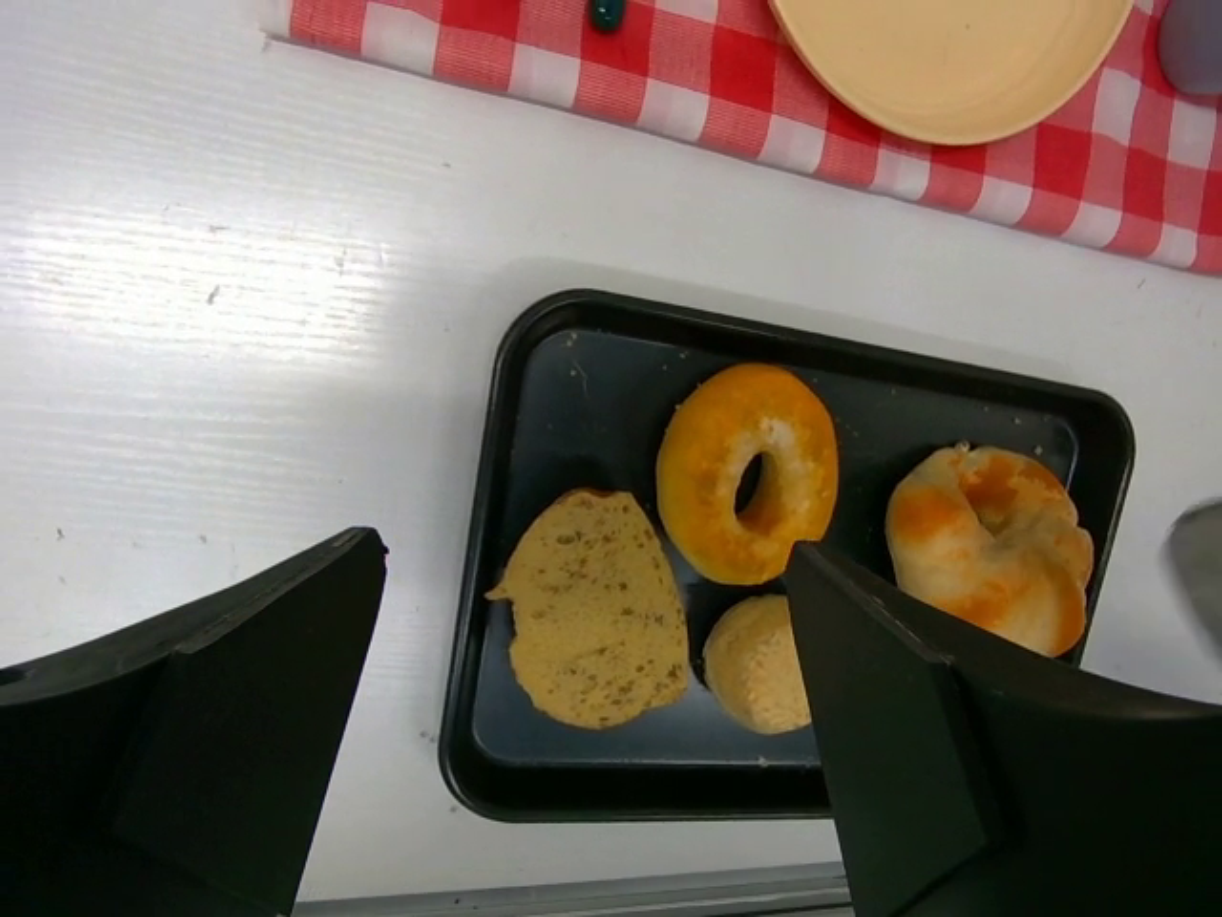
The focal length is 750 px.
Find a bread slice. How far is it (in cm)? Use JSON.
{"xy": [600, 629], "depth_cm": 33.4}
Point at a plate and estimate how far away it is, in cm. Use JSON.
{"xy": [944, 71], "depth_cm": 34.2}
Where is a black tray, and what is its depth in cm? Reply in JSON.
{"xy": [596, 367], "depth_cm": 33.5}
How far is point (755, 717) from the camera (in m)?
0.350
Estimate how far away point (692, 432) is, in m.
0.317
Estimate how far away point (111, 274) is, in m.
0.281
